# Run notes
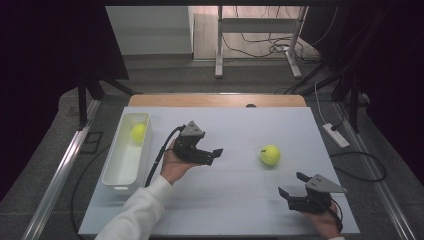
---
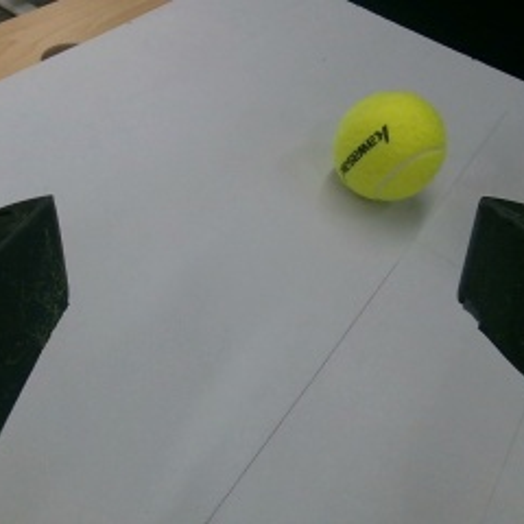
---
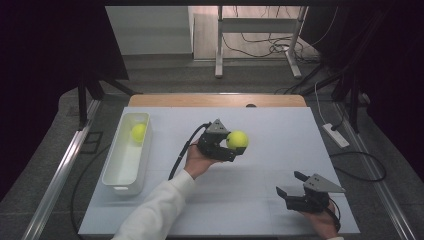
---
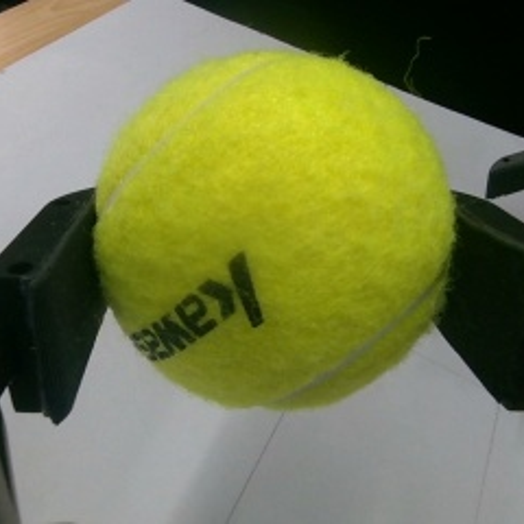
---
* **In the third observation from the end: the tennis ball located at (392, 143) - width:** 63mm
